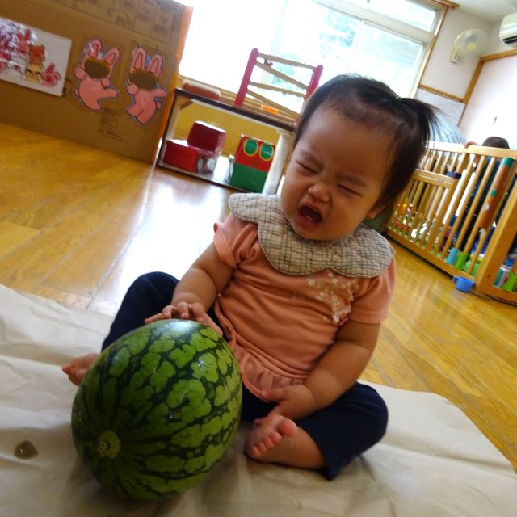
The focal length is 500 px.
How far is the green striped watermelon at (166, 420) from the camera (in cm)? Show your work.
Endpoints: (158, 320), (157, 498)
Real size: about 19.1 cm
Size in pixels = sqrt((158 - 157)^2 + (498 - 320)^2) = 178 px
Distance = focal length * real size / size in pixels = 500 * 19.1 / 178 = 53.7 cm
